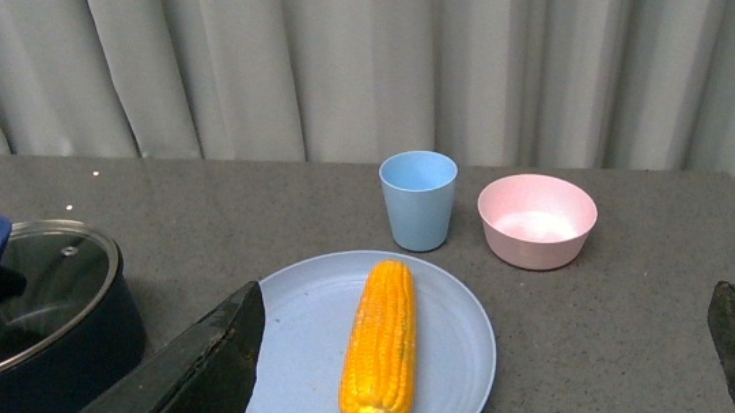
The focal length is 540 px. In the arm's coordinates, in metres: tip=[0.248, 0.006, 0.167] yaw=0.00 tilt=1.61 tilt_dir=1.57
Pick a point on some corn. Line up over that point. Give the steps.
Corn: pixel (379, 345)
Spot straight below the gripper: below the image
Gap right in the image: about -0.051 m
Gap up in the image: about 0.206 m
Image right, in the arm's axes = (cos(yaw), sin(yaw)) = (cos(0.00), sin(0.00)) = (1.000, 0.000)
Image up, in the arm's axes = (-sin(yaw), cos(yaw)) = (0.000, 1.000)
Move = gap right * image right + gap up * image up = -0.051 * (1.000, 0.000) + 0.206 * (0.000, 1.000) = (-0.051, 0.206) m
Target = tip + move = (0.248, 0.006) + (-0.051, 0.206) = (0.197, 0.212) m
Distance to move = sqrt((-0.051)^2 + 0.206^2) = 0.212 m
Already lined up (within 0.02 m)? 0.212 >= 0.02, so no
